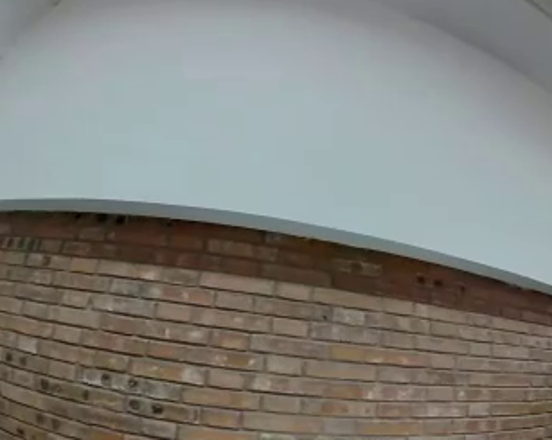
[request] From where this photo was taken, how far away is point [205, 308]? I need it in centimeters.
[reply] 80.2
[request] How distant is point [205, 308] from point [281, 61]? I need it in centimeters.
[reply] 99.7
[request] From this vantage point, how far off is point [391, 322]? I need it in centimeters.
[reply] 78.1
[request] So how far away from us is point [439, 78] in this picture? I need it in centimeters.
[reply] 119.1
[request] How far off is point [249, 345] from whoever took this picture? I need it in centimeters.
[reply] 74.6
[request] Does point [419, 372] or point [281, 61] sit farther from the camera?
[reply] point [281, 61]
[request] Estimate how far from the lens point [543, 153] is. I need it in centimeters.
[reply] 106.3
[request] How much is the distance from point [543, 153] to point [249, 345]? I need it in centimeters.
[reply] 169.1
